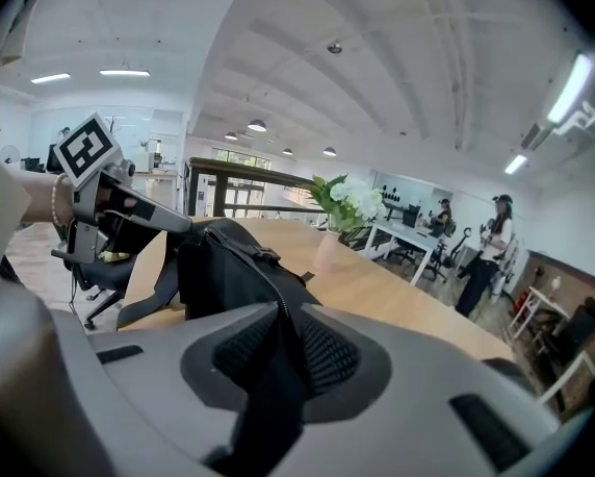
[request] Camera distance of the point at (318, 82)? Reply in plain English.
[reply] The depth is 2842 mm.
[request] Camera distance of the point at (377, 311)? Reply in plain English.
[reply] The depth is 360 mm.
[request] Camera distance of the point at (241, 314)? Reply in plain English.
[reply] The depth is 86 mm.
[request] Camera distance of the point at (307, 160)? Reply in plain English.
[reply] The depth is 5807 mm.
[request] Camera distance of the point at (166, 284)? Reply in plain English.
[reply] The depth is 222 mm.
